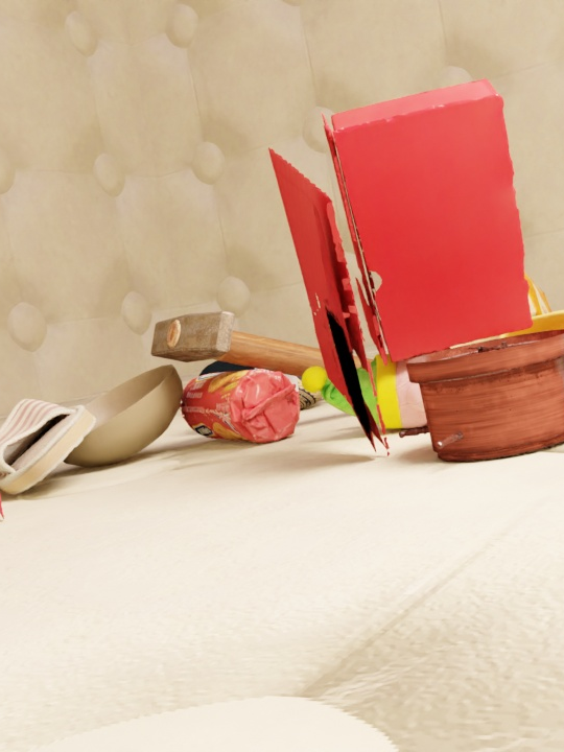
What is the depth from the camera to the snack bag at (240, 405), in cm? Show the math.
Edges: (180, 405), (299, 405)
Real span parallel to the image plane ≈ 12.4 cm
Apparent span = 299 - 180 = 119 px
Focal length ≈ 960 px
Distance from the camera = focal length * real span / apparent span = 960 * 12.4 / 119 = 100.0 cm
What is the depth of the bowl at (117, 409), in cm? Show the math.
Edges: (66, 458), (181, 396)
Real span parallel to the image plane ≈ 13.7 cm
Apparent span = sqrt((181 - 66)^2 + (458 - 396)^2) = 131 px
Distance from the camera = focal length * real span / apparent span = 960 * 13.7 / 131 = 100.4 cm
